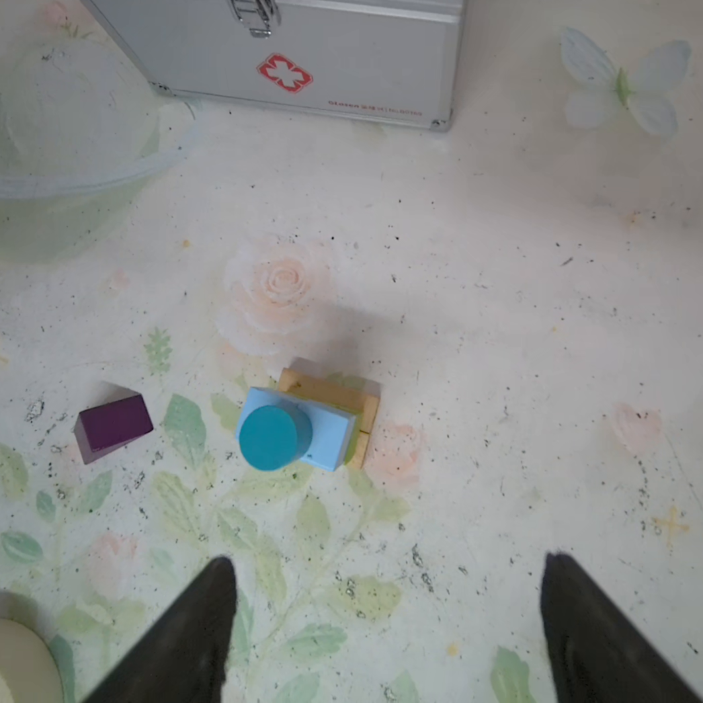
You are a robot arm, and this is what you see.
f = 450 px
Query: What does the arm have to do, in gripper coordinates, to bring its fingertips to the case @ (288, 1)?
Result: 5.6cm left, 12.6cm up, 25.6cm forward
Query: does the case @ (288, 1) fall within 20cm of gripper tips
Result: no
